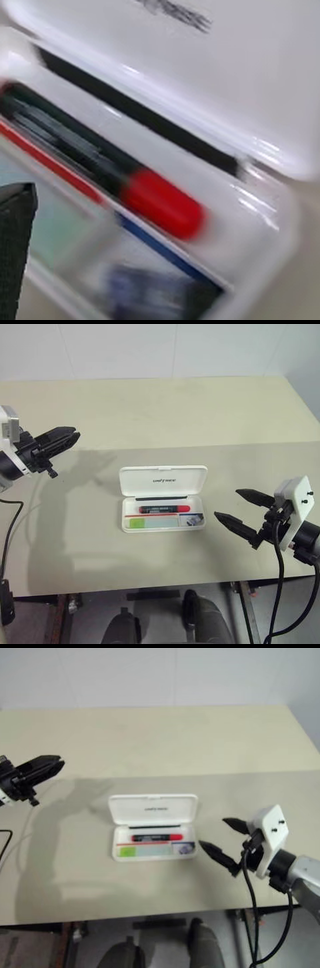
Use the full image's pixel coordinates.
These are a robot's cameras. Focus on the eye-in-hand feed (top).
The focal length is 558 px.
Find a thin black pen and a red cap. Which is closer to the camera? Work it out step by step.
Thin black pen: at (133, 112), depth ≈ 26.5 cm
Red cap: at (158, 200), depth ≈ 22.4 cm
Compare the depths: 22.4 < 26.5
Closer to the camera: red cap
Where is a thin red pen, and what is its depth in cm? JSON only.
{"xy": [16, 138], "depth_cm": 25.0}
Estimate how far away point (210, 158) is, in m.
0.246
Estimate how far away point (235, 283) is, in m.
0.209
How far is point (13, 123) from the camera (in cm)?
25.9
